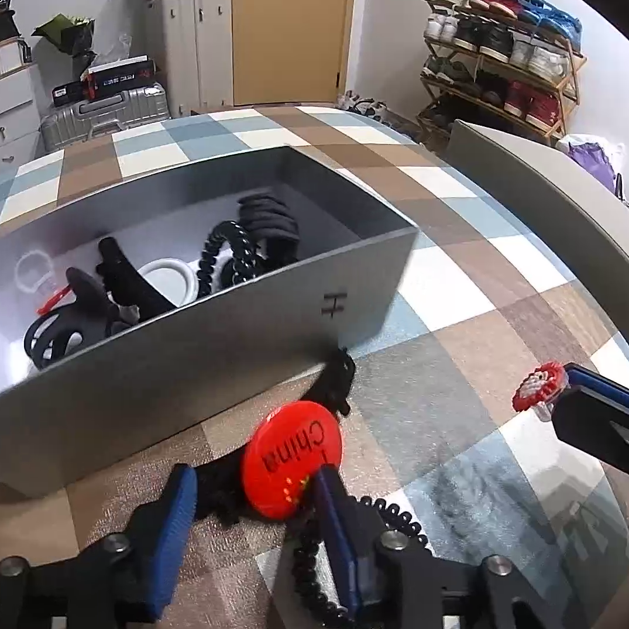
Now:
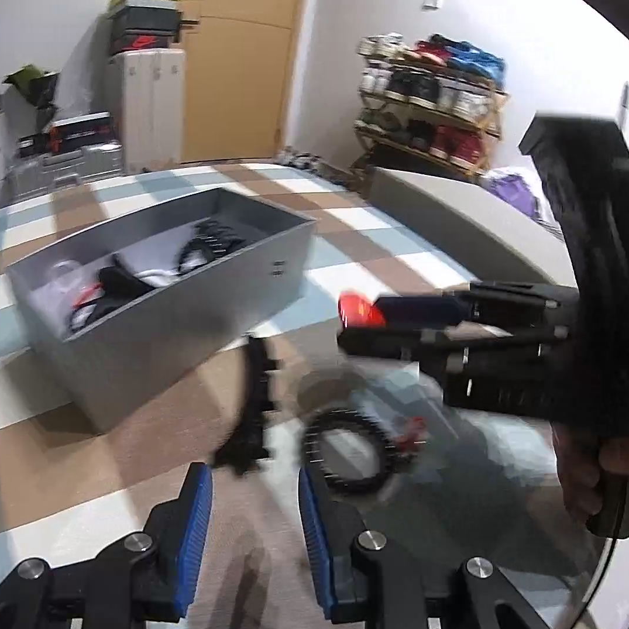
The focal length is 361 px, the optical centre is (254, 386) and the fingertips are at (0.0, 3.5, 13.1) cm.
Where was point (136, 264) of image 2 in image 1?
[145, 251]
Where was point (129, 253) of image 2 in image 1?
[135, 235]
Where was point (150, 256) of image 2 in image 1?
[169, 239]
